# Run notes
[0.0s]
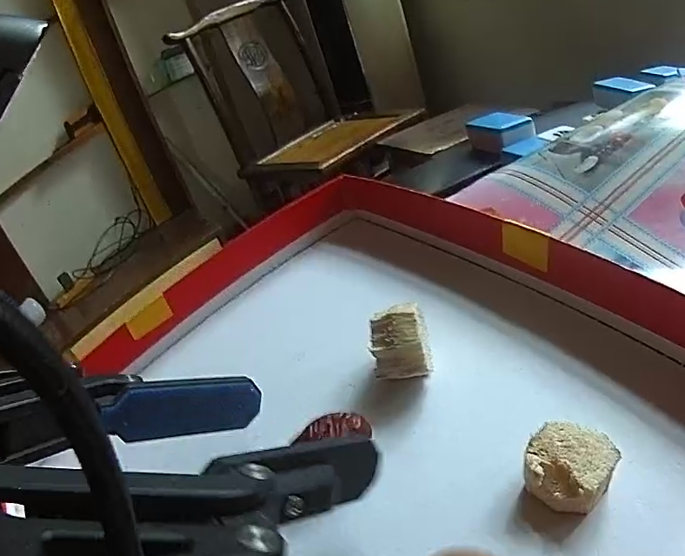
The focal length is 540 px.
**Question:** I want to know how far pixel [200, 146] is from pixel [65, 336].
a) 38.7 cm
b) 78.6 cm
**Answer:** b) 78.6 cm

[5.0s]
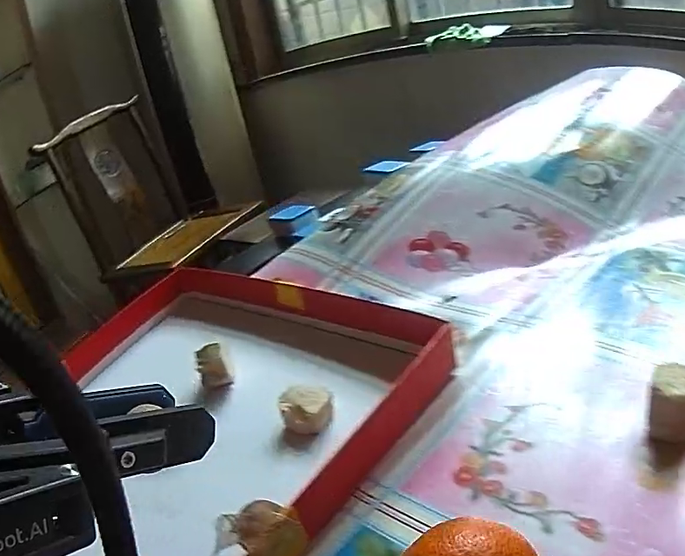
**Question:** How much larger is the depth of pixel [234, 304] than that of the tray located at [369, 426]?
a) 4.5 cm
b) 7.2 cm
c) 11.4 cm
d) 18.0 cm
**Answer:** d) 18.0 cm

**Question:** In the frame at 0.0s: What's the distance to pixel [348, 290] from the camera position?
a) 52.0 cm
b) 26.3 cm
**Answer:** b) 26.3 cm

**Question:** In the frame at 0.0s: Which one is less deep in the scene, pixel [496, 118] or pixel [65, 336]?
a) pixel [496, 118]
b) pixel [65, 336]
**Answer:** a) pixel [496, 118]

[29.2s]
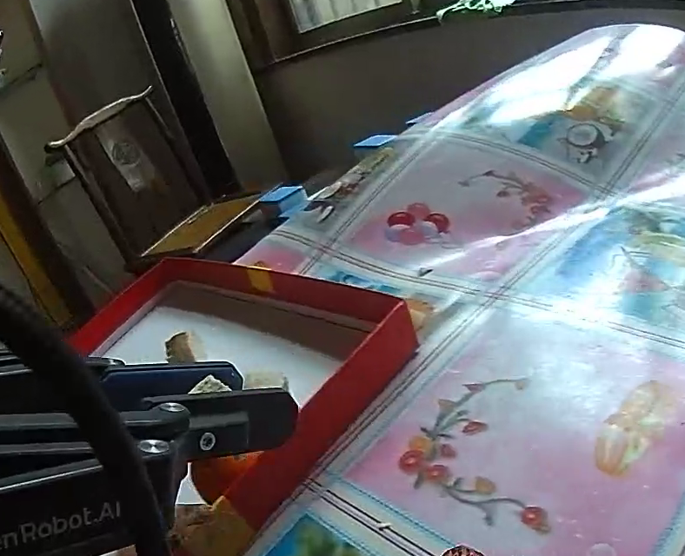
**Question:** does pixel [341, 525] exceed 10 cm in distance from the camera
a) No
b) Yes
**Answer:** b) Yes

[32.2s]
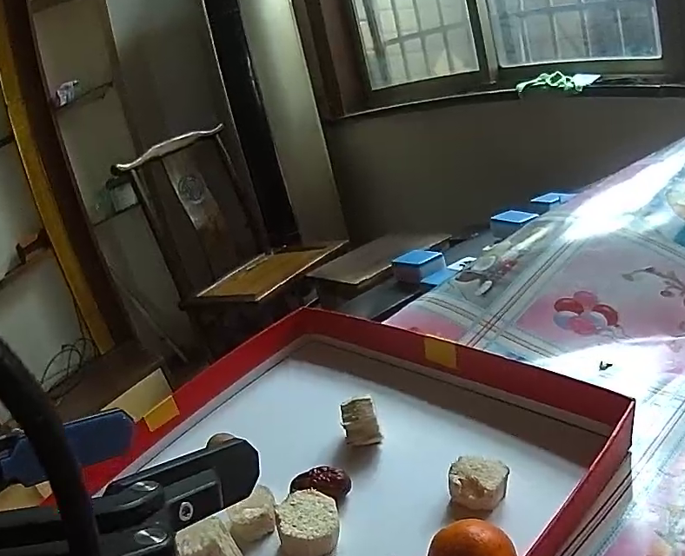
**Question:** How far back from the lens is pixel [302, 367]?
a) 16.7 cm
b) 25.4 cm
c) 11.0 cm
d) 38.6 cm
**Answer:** d) 38.6 cm

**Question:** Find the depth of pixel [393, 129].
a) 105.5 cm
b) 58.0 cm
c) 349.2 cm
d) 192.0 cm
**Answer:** d) 192.0 cm

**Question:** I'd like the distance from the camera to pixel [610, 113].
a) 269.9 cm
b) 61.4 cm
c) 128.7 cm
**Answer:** c) 128.7 cm

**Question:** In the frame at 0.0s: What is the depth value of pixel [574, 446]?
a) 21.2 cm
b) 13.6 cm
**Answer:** b) 13.6 cm

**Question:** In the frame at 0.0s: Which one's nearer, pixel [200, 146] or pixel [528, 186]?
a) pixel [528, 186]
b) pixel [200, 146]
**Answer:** a) pixel [528, 186]

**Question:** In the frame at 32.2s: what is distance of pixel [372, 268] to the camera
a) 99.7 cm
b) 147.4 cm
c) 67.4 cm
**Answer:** b) 147.4 cm

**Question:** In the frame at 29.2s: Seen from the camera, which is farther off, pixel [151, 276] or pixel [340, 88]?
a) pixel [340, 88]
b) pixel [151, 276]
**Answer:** a) pixel [340, 88]

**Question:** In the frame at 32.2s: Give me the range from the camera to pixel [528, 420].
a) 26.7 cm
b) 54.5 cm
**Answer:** a) 26.7 cm

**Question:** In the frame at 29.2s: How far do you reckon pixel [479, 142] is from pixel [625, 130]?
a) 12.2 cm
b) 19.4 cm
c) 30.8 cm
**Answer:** a) 12.2 cm

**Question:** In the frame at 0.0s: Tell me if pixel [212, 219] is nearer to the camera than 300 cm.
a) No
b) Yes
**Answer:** b) Yes

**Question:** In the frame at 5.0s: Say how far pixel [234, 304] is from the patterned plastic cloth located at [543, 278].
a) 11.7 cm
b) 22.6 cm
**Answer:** b) 22.6 cm

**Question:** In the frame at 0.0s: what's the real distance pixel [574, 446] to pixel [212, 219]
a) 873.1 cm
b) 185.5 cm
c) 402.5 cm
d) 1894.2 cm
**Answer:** b) 185.5 cm

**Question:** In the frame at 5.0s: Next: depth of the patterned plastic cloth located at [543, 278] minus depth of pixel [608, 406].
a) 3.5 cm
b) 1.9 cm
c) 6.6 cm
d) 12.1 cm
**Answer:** d) 12.1 cm

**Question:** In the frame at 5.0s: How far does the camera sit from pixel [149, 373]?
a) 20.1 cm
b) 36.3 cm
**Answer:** b) 36.3 cm

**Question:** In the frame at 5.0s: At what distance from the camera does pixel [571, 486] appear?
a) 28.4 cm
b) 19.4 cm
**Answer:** b) 19.4 cm

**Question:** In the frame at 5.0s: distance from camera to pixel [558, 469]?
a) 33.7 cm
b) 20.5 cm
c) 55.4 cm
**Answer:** b) 20.5 cm

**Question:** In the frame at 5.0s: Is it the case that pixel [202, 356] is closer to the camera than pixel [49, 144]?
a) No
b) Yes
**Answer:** b) Yes

